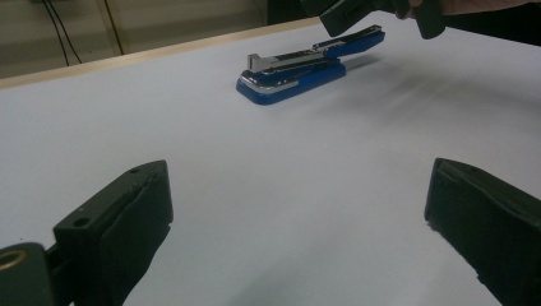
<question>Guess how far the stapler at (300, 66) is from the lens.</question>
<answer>30.3 centimetres.</answer>
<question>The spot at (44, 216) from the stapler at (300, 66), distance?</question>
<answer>25.6 centimetres.</answer>
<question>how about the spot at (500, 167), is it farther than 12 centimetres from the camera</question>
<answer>Yes.</answer>
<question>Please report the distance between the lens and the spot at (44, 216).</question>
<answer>17.2 centimetres.</answer>
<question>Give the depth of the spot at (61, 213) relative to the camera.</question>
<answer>17.4 centimetres.</answer>
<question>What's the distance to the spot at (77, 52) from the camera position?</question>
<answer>120.2 centimetres.</answer>
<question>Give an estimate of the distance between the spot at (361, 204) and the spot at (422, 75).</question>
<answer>24.7 centimetres.</answer>
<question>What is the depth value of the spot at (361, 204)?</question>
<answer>18.5 centimetres.</answer>
